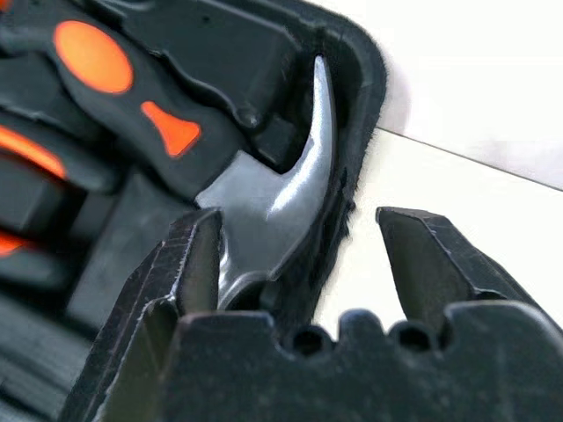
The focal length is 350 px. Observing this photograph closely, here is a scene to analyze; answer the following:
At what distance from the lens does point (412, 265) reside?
0.09 metres

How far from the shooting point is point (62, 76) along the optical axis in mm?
125

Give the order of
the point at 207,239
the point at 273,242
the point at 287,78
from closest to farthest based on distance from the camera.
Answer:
the point at 207,239, the point at 273,242, the point at 287,78

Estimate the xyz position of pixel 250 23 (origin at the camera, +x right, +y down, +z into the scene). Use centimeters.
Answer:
(-1.1, -7.4, 13.7)

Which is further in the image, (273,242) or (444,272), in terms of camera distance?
(273,242)

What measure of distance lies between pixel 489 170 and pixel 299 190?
0.10 m

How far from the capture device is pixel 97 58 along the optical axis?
12.5 centimetres

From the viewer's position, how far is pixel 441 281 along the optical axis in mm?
73

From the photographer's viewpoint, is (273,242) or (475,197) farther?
(475,197)

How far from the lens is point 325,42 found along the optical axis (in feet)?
0.45

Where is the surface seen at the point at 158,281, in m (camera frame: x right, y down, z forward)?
(-0.023, 0.014, 0.066)

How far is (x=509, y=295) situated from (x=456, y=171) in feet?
0.38

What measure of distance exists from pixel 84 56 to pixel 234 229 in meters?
0.08

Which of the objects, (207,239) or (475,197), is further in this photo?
(475,197)

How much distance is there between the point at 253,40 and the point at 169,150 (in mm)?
55

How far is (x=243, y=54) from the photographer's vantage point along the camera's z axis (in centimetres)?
13.4

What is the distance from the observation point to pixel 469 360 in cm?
4.9

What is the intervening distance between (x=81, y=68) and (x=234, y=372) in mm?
123

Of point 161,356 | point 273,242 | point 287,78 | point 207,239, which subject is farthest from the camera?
point 287,78

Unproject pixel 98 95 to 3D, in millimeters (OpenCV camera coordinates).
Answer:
(-64, -40, 122)

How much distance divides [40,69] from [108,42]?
2.7 cm

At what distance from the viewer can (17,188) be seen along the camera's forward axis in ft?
0.39

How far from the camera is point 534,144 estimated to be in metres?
0.16
